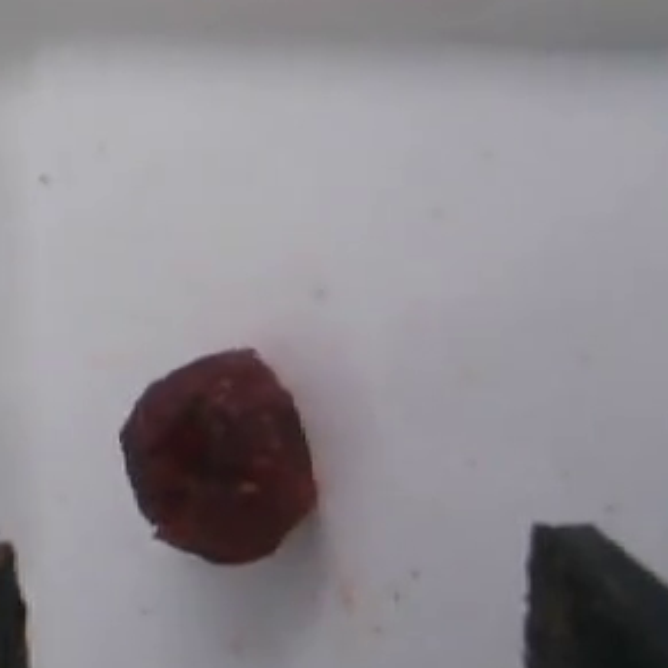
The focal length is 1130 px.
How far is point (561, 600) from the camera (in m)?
0.105
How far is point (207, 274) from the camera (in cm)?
17.2
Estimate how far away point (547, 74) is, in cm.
14.3
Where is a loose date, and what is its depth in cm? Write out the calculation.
Pixel: (219, 455)
Opposite edges: (186, 365), (252, 561)
Size in the image = √((252 − 186)² + (561 − 365)²) = 207 px
Real size ≈ 3.0 cm
Depth = focal length × real size / size in the image = 1130 × 3.0 / 207 = 16.4 cm
